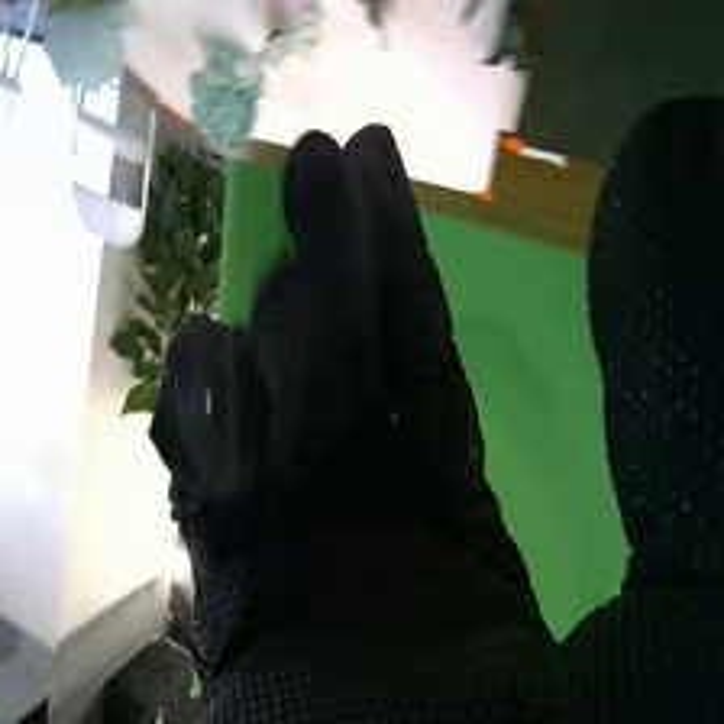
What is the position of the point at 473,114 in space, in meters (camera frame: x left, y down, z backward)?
(-0.064, -0.082, -0.217)

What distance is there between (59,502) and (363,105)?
9.536ft

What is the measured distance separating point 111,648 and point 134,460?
0.83 meters

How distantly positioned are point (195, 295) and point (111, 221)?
58.6 centimetres

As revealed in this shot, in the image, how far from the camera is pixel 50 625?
2314 millimetres

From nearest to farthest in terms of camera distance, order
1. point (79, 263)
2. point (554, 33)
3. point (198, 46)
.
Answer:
point (554, 33), point (198, 46), point (79, 263)

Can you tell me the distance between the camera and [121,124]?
91.07 inches

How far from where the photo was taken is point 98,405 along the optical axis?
7.860ft

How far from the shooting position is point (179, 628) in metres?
3.36

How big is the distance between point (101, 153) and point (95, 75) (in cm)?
262.3

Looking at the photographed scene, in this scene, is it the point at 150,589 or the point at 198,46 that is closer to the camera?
the point at 198,46

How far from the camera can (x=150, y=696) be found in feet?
9.02

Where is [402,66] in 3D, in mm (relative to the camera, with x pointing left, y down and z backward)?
(-20, -91, -201)

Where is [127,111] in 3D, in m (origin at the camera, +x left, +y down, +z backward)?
(1.530, -0.898, -2.329)

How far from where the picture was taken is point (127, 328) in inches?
97.47

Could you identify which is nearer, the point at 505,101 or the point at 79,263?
the point at 505,101

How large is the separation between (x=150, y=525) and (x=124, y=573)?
26.0 centimetres

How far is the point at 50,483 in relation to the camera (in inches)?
91.17

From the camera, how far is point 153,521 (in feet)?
9.74

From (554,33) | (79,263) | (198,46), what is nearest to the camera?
(554,33)

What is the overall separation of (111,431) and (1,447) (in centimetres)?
61.6

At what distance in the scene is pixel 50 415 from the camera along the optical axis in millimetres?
2315

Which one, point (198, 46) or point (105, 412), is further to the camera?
point (105, 412)
